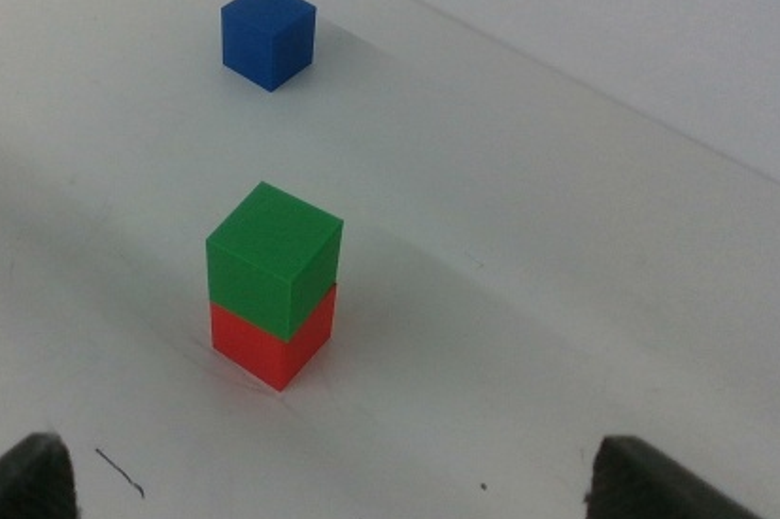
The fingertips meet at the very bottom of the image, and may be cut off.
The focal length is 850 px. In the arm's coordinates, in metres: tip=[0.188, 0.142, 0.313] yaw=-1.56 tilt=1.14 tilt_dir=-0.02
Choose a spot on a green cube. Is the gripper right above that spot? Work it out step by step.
Green cube: at (274, 244)
Going straight down, the gripper lands: below the image
Offset right in the image ~ -0.002 m
Offset up in the image ~ 0.240 m
Image right, in the arm's axes = (cos(yaw), sin(yaw)) = (cos(-1.56), sin(-1.56)) = (0.011, -1.000)
Image up, in the arm's axes = (-sin(yaw), cos(yaw)) = (1.000, 0.011)
Move = offset right * image right + offset up * image up = -0.002 * (0.011, -1.000) + 0.240 * (1.000, 0.011) = (0.240, 0.005) m
Goal = tip + move = (0.188, 0.142) + (0.240, 0.005) = (0.428, 0.147) m
Length of the move = sqrt(0.240**2 + 0.005**2) = 0.240 m
Lined up (within 0.02 m)? 0.240 >= 0.02, so no
